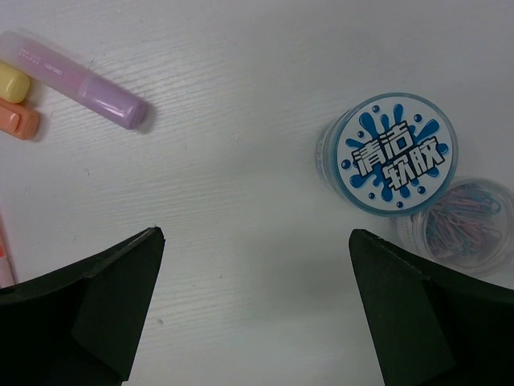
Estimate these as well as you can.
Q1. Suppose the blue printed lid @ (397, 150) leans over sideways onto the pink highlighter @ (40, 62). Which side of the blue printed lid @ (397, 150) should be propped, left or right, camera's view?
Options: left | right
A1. left

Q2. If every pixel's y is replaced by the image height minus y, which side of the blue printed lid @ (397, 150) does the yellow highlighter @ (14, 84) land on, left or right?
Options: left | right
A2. left

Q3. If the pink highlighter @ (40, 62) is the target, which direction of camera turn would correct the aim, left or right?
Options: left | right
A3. left

